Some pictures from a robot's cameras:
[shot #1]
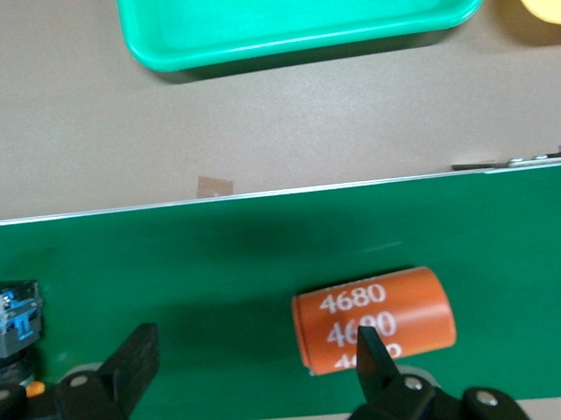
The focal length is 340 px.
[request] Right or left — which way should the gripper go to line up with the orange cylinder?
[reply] right
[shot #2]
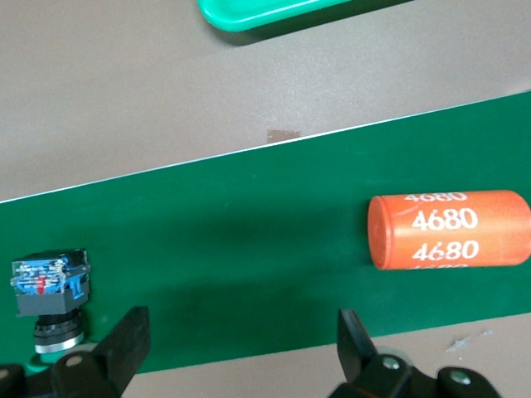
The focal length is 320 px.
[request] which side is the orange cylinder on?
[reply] right
